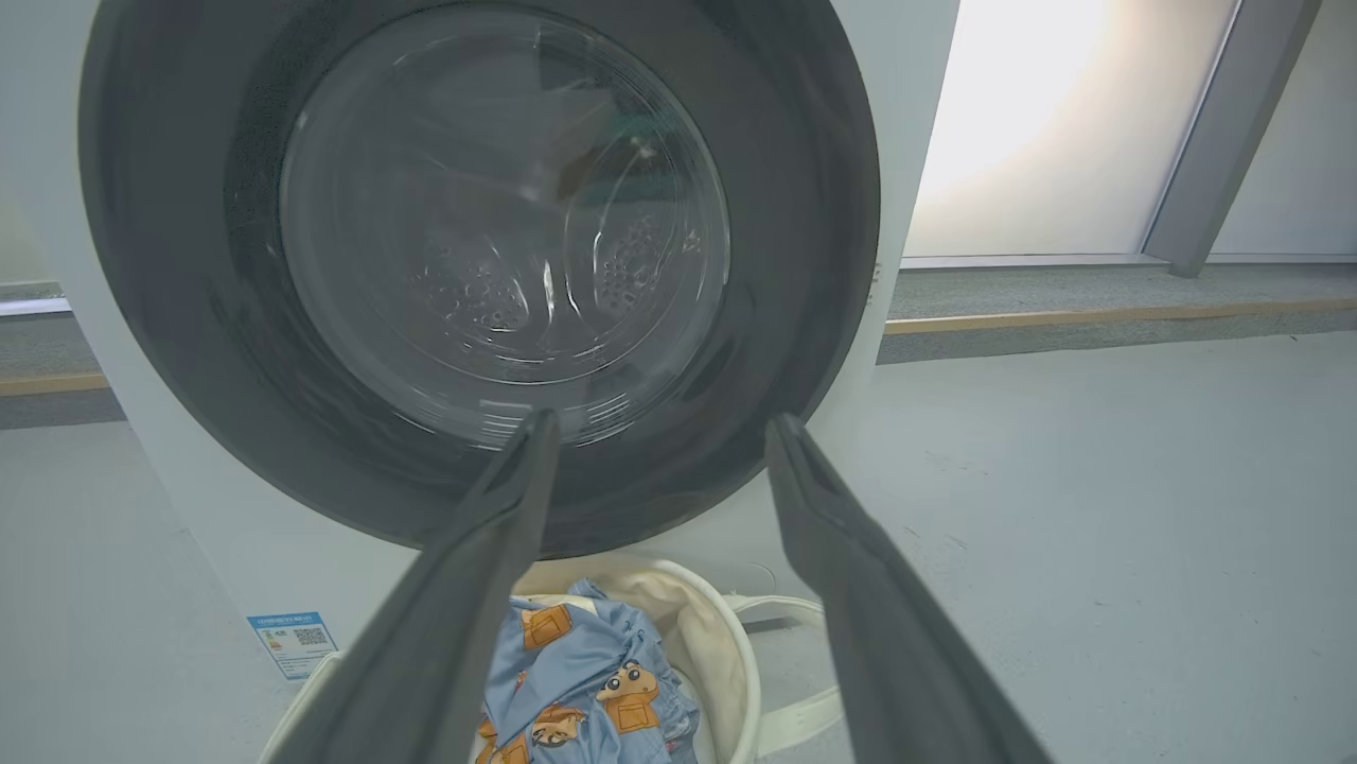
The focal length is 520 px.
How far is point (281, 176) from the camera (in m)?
0.320
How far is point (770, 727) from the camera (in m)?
0.376
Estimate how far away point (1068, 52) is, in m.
1.233
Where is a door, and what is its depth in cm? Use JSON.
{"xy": [498, 235], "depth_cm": 37.8}
